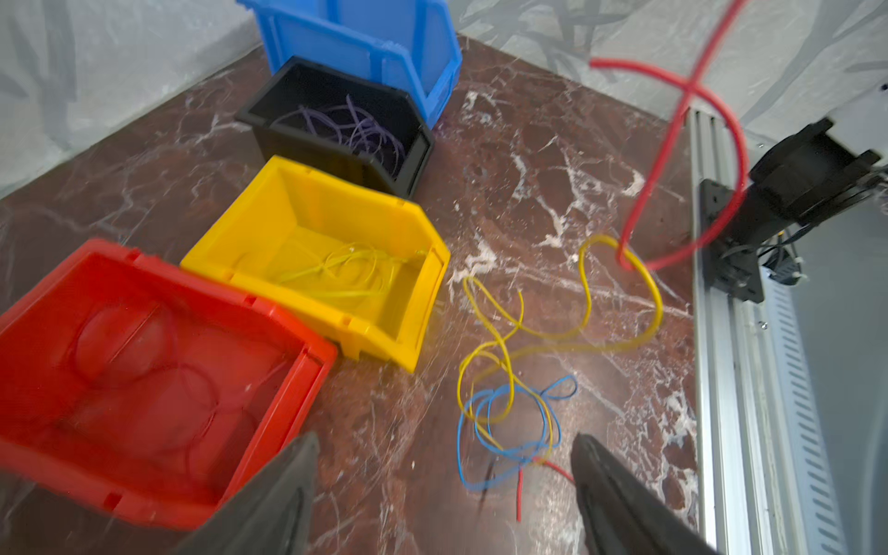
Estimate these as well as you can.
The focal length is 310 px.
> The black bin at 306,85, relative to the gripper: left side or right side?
left
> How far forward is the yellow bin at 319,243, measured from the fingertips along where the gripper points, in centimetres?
about 25.2cm
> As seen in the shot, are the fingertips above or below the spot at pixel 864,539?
above
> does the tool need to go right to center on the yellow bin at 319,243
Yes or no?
no
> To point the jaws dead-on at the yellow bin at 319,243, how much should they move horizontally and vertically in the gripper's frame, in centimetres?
13.3cm to the left and 3.5cm down
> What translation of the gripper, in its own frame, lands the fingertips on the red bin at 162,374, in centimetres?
22.8cm to the left, 9.3cm down and 12.9cm forward
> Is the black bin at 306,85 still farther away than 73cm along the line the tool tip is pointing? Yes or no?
no
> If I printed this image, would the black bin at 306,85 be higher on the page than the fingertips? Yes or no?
yes
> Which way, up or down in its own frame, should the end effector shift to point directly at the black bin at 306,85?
up
